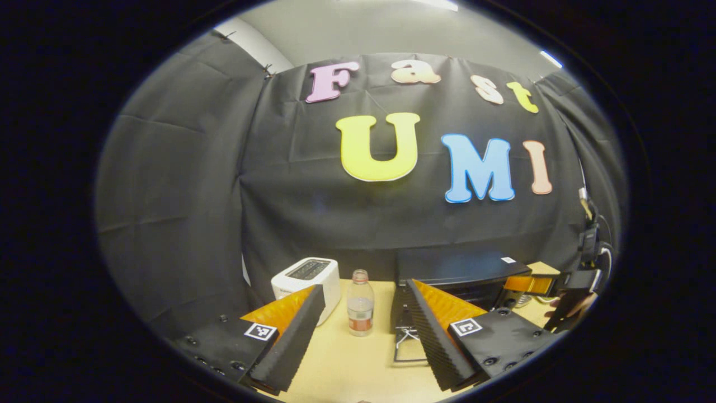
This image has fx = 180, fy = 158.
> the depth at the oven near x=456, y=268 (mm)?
It's 370 mm away.
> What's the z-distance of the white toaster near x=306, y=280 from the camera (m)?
Looks like 0.407 m.
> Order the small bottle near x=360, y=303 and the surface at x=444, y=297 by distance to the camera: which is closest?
Looks like the surface at x=444, y=297.
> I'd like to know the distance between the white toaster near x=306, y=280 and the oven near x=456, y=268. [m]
I get 0.379 m.
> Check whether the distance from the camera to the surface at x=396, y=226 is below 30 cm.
No.
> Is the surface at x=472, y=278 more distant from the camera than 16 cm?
Yes.
